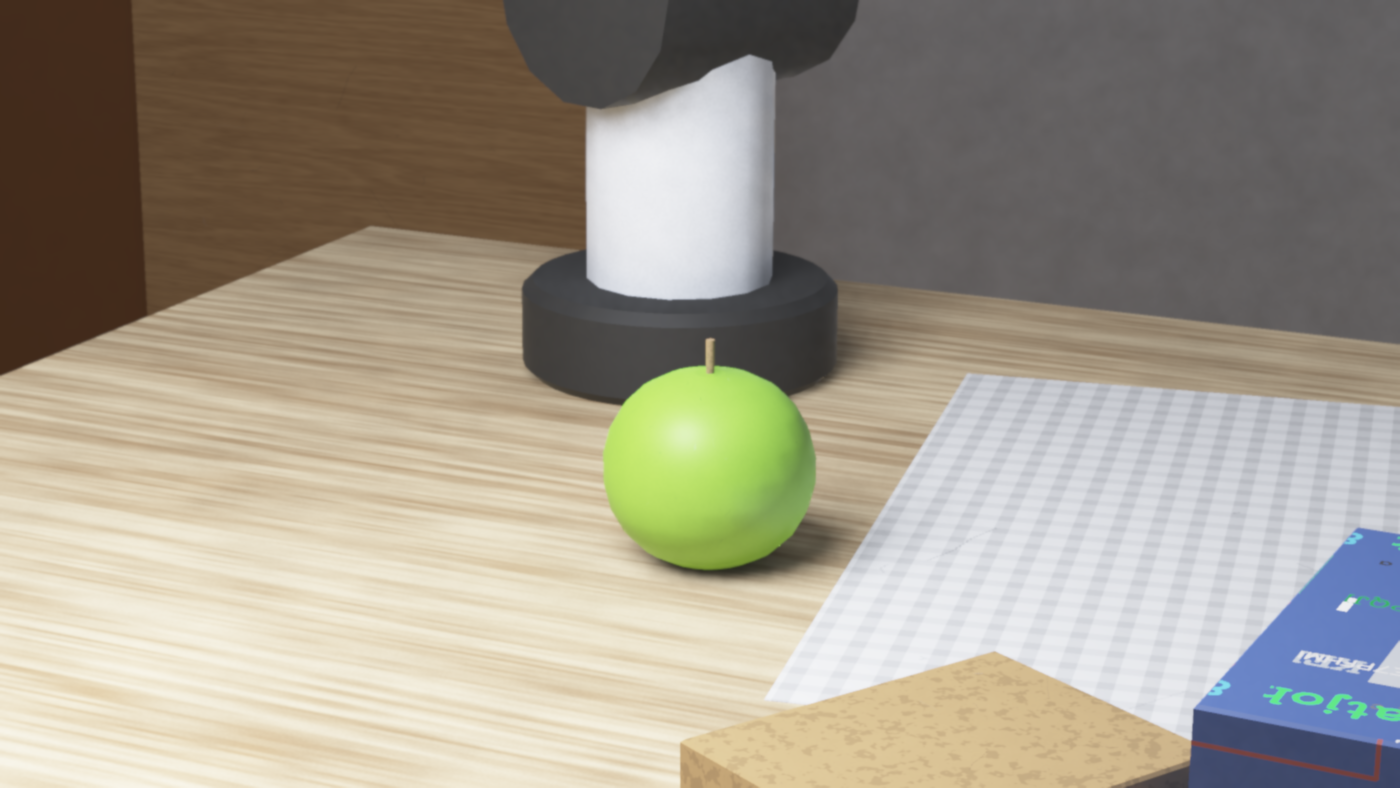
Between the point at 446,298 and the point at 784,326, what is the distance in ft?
0.646

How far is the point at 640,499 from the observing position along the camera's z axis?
2.708ft

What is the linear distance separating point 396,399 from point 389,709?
11.15 inches

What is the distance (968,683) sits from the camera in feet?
2.234

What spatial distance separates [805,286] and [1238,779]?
48.6 centimetres

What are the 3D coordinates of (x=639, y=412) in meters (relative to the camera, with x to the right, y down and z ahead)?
(-0.018, 0.005, 0.831)

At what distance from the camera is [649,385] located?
84.2 centimetres

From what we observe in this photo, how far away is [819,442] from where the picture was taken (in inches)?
38.18

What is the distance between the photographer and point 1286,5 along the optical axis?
3.134m

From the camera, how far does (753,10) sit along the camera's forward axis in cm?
98.5

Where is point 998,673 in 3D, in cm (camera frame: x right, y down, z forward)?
(7.2, 6.8, 68.7)

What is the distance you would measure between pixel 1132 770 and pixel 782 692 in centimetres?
14.5

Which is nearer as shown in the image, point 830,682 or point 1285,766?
point 1285,766

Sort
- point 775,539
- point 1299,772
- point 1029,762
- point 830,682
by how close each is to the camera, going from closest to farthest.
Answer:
point 1299,772, point 1029,762, point 830,682, point 775,539

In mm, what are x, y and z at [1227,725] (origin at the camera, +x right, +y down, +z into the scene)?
(105, 66, 565)

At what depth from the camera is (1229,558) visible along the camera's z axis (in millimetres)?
860

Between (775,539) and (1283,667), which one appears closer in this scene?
(1283,667)

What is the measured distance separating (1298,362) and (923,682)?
432mm

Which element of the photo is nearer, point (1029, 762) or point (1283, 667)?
point (1283, 667)

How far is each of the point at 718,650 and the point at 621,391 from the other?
23.1 cm

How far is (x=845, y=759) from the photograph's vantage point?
2.092ft

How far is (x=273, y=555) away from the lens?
85.8 centimetres

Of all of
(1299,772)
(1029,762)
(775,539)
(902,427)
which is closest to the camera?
(1299,772)
